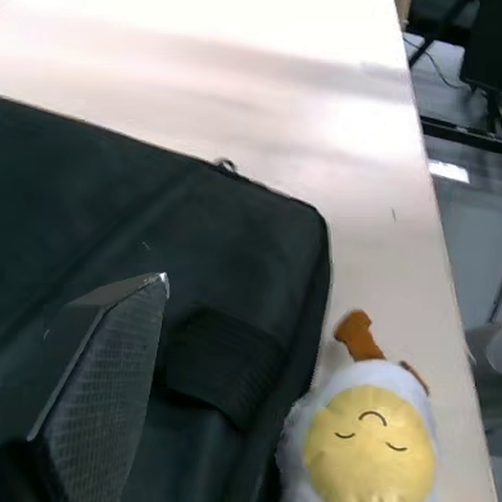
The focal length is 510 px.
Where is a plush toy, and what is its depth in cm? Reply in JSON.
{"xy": [357, 448], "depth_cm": 15.9}
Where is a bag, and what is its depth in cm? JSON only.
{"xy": [54, 415], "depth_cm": 5.9}
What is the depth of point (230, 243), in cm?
23.6
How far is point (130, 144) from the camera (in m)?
0.28
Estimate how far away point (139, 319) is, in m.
0.09
